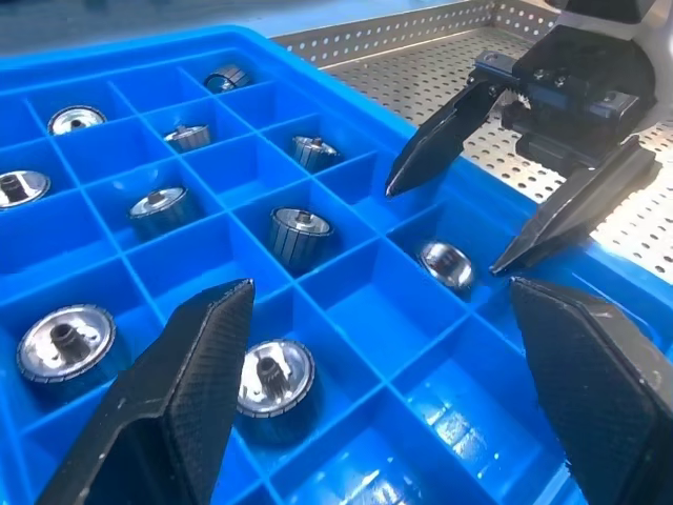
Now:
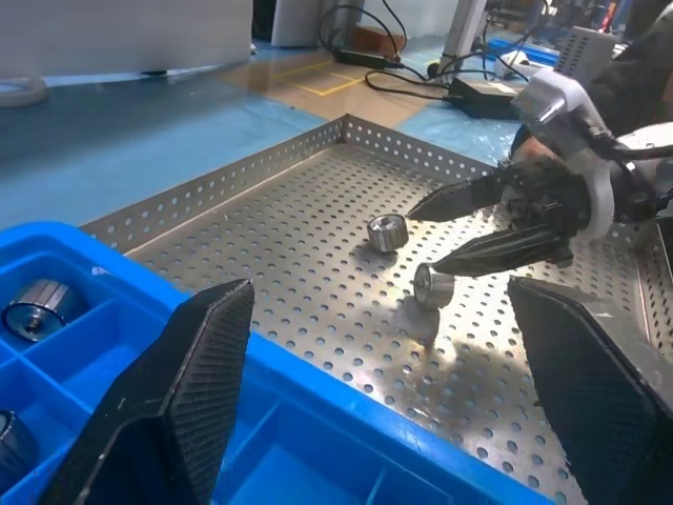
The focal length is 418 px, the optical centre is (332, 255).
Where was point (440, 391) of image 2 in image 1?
hidden
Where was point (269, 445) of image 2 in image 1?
[365, 186]
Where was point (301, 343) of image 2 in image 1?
hidden
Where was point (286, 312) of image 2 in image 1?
hidden
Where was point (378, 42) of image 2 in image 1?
out of view
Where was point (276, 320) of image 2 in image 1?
hidden
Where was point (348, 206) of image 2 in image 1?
hidden
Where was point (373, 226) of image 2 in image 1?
hidden
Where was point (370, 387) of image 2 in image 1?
hidden
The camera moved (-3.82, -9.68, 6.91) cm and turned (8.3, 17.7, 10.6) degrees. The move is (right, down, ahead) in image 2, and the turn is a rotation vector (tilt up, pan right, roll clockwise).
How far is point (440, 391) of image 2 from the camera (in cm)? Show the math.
Match in image 1: hidden, so can't triangulate
Estimated depth: about 27.0 cm
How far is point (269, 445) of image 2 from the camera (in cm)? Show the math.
Match in image 1: (365, 186)
Lens distortion: small
Corrected for the turn = (365, 186) rotated by (-8.3, -17.7, -10.6) degrees = (227, 253)
Parallax in y = 253 - 445 = -192 px
Pixels from centre = 253 - 255 = -2 px
Depth = (focal length * move down - pixels from centre * move ahead) / parallax = (418 * (-9.68) - (-2) * 6.91) / (-192) = (-4046.24 - (-13.82)) / (-192) = -4032.42 / (-192) = 21.0 cm
